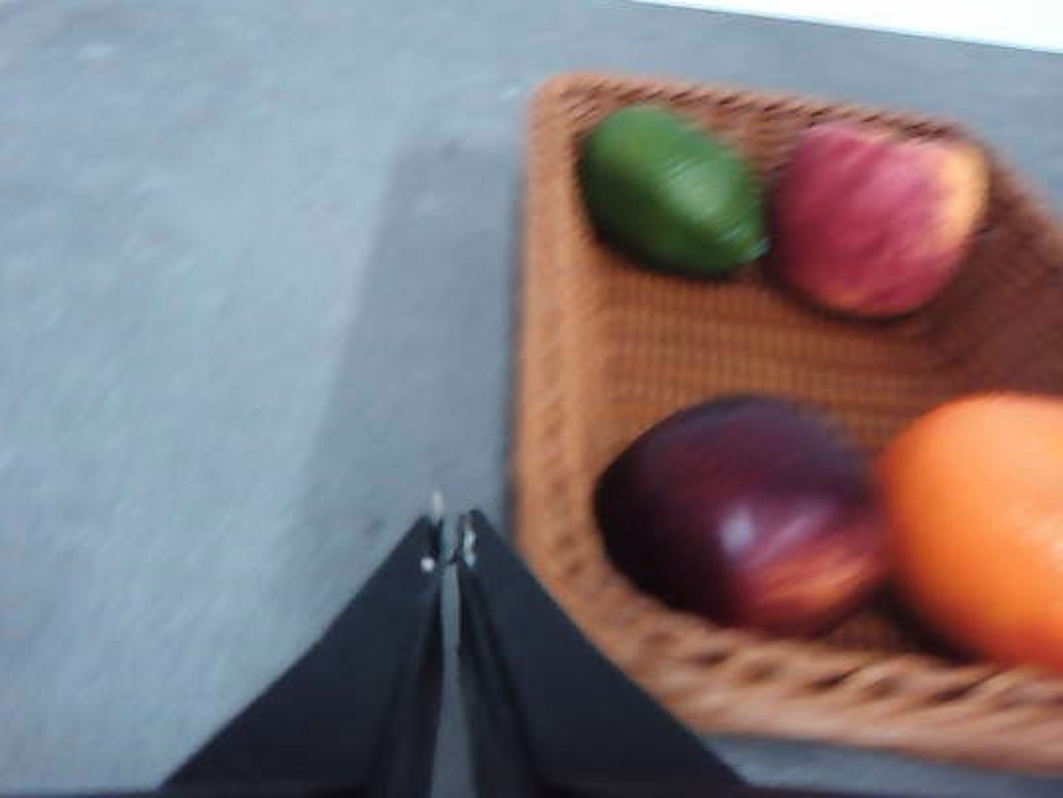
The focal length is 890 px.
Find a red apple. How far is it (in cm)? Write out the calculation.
Position in the image: (877, 213)
Edges: (859, 312), (889, 134)
Apparent size = sqrt((889 - 859)^2 + (312 - 134)^2) = 181 px
Physical size: about 6.5 cm
Depth = focal length * physical size / apparent size = 890 * 6.5 / 181 = 32.0 cm
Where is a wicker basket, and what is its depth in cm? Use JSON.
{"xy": [627, 344], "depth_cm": 33.0}
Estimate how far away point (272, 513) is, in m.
0.267
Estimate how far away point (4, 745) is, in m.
0.206
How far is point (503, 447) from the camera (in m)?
0.298
